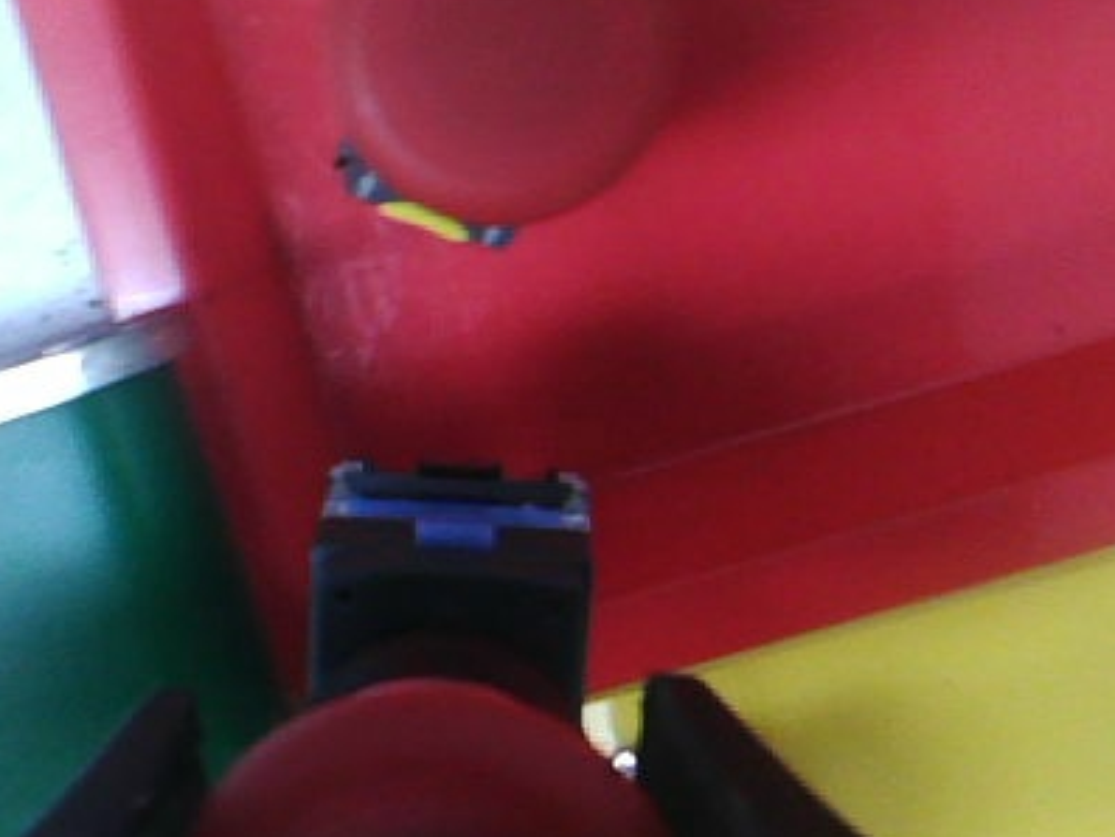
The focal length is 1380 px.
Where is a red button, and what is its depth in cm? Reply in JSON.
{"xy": [501, 15], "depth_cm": 14.9}
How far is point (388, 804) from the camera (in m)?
0.094
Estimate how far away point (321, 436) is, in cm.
22.1
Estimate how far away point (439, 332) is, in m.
0.227
